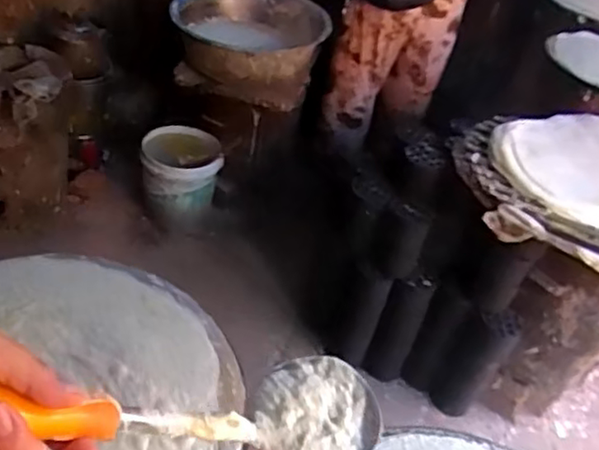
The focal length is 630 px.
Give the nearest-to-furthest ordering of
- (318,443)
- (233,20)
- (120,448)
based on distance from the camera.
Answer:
(318,443)
(120,448)
(233,20)

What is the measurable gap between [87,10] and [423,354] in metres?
1.713

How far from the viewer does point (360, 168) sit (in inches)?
63.16

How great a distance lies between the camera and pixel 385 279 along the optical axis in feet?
5.184

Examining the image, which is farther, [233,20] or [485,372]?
[233,20]

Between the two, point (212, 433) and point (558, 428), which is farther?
point (558, 428)

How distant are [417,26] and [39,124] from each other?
1.179m

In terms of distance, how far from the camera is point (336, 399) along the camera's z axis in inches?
19.87

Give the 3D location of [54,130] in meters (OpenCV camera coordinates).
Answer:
(-0.761, -0.292, 1.866)

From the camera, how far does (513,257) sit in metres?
1.494

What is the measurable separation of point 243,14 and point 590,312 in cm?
143.6

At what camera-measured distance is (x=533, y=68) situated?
2.232m

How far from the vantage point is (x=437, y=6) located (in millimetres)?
1930

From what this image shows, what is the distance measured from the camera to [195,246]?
1.939m

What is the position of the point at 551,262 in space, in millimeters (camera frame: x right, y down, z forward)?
(531, 77, 1462)

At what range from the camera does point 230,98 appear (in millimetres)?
2006

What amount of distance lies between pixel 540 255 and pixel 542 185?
153 millimetres

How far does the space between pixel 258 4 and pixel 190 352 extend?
1764mm

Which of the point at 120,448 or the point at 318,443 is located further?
the point at 120,448

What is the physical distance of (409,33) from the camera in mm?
1993

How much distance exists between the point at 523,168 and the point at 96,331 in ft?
3.606

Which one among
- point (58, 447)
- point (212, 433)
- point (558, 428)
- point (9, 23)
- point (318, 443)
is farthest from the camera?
point (9, 23)

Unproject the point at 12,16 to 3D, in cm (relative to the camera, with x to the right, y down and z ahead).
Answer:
(-97.7, -71.4, 200.3)
